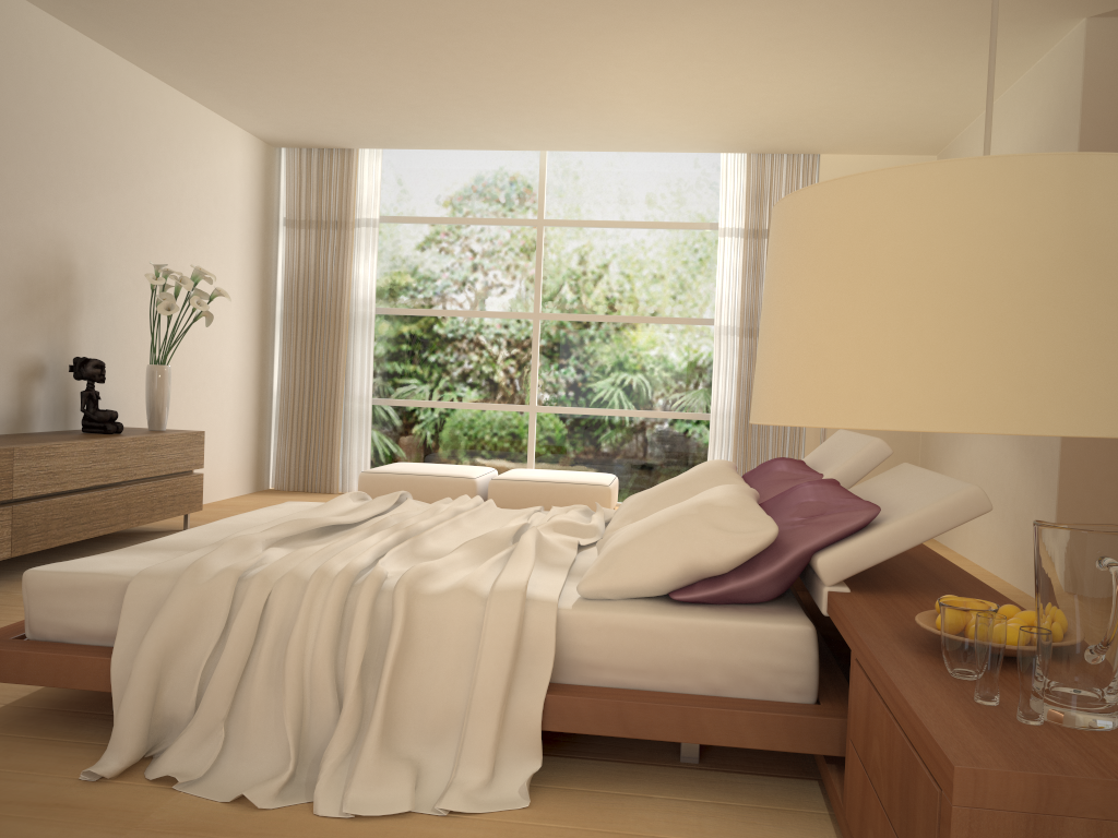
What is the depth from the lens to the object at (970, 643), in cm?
185.2
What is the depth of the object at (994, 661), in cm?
169.8
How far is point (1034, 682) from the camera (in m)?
1.578
